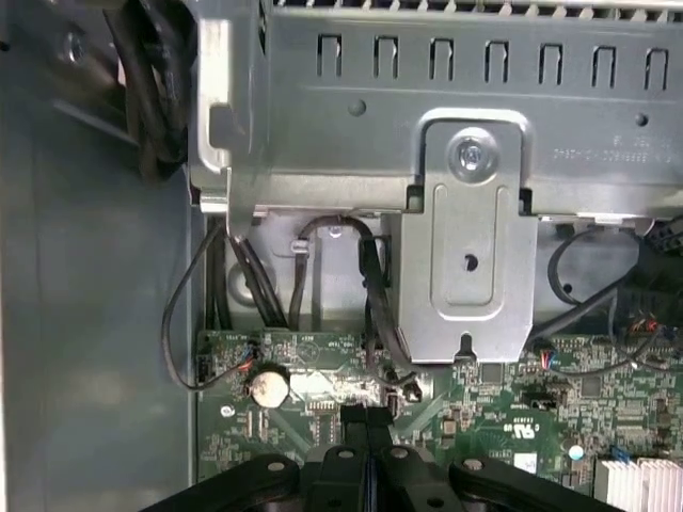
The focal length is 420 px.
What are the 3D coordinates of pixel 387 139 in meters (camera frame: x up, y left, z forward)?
(0.042, -0.016, 0.145)

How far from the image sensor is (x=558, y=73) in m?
0.15

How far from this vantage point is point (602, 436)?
24.2 centimetres

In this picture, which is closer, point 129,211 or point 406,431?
point 129,211

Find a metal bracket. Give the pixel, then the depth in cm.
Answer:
(470,245), 14.8 cm

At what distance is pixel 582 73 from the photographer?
0.14 meters

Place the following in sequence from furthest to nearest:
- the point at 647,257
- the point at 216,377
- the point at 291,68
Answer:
the point at 216,377
the point at 647,257
the point at 291,68

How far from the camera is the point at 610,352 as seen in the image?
0.24 m

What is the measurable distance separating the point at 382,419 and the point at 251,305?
0.12 metres

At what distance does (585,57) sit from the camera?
0.14 m

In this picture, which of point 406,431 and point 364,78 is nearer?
point 364,78

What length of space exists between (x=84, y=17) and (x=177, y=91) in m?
0.04

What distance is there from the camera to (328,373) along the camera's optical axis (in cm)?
23.4

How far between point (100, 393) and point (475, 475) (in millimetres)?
114

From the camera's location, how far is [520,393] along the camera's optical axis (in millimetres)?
239

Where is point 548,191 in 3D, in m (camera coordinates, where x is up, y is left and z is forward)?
(0.025, -0.073, 0.149)

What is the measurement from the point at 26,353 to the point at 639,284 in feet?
0.71

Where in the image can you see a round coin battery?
[269, 387]

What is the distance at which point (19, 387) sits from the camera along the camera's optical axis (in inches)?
3.61
